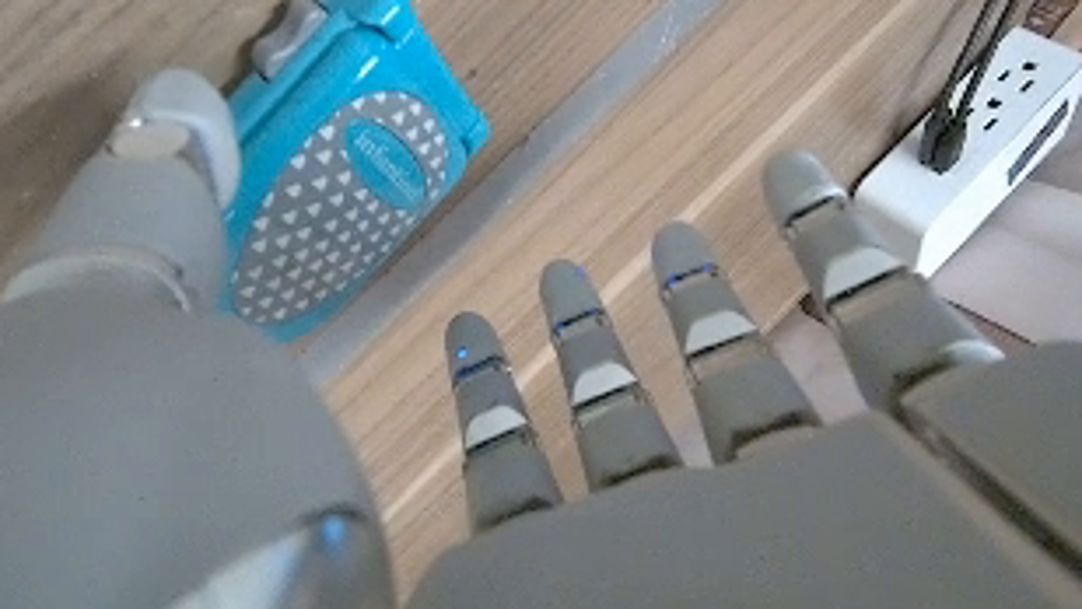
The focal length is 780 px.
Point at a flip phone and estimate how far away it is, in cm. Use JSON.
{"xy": [348, 194], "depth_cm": 17.6}
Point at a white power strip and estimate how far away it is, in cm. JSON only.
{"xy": [992, 141], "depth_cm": 42.6}
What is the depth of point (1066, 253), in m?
0.442
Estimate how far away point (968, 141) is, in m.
0.427
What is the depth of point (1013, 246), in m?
0.455
